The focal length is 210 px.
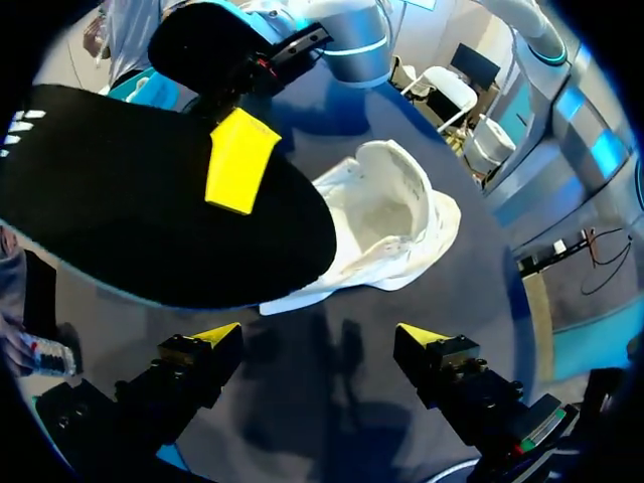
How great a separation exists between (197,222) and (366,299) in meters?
0.216

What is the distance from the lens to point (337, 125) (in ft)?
1.206

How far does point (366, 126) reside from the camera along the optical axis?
0.376 metres

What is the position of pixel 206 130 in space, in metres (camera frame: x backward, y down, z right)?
(-0.072, -0.050, -0.048)

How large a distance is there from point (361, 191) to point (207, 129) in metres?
0.155

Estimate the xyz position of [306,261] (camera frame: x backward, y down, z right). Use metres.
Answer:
(-0.106, 0.007, -0.007)

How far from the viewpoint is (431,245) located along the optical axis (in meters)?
0.218

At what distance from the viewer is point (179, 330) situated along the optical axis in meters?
0.203

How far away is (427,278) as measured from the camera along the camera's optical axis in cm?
26.1

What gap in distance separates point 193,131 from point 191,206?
0.113ft

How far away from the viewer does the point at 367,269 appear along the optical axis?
16.6 centimetres

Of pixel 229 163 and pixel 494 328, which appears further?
pixel 494 328

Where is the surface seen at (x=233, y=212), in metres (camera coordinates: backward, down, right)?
(-0.079, -0.013, -0.034)

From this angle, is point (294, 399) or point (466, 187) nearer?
point (294, 399)

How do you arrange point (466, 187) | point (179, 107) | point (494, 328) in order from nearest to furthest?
point (494, 328), point (466, 187), point (179, 107)

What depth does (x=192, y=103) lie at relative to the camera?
0.109 meters

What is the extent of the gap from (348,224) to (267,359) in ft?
0.584

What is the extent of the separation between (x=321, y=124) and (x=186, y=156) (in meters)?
0.367

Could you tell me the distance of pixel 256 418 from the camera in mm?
175

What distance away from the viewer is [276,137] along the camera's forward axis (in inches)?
3.27

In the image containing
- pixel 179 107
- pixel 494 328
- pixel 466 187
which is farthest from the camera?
pixel 179 107

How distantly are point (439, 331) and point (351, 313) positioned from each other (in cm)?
12.5

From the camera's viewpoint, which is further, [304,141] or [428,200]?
[304,141]
